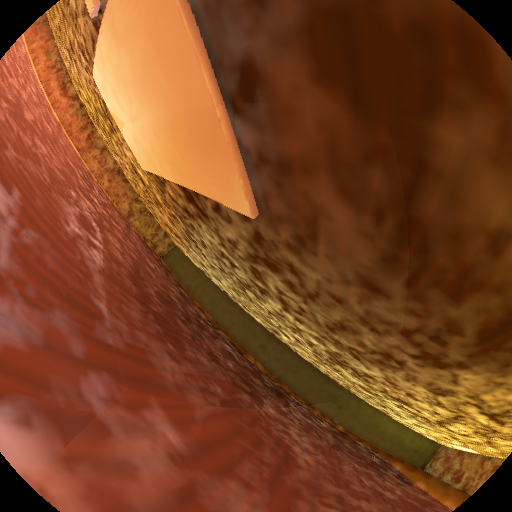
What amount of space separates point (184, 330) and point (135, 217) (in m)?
1.320

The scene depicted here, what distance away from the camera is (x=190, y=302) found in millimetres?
810

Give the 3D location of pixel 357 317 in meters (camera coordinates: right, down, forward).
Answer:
(0.112, 0.068, 0.187)

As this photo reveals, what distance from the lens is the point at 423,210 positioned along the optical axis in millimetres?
65

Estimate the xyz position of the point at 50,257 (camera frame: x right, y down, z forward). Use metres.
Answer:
(-0.170, 0.001, 0.096)

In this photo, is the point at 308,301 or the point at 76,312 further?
the point at 308,301

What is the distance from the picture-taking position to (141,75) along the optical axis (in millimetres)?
111

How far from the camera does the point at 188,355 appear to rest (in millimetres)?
239

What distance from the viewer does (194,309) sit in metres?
0.729

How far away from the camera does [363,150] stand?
70 millimetres

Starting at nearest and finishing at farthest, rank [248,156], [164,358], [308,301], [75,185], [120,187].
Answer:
[248,156] < [164,358] < [308,301] < [75,185] < [120,187]

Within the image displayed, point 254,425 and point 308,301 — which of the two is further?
point 308,301

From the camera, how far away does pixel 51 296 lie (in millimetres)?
75

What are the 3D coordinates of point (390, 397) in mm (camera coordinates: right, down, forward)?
(350, 368, 323)

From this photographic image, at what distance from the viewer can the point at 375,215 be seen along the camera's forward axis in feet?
0.298

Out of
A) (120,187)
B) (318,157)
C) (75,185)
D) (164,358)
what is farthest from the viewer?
(120,187)

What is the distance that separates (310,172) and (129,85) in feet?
0.830

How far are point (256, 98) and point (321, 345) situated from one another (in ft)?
1.535

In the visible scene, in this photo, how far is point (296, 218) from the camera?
0.488 ft

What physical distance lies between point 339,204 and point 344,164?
28 mm

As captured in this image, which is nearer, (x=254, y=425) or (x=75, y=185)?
(x=254, y=425)

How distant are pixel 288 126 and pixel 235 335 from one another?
1153mm
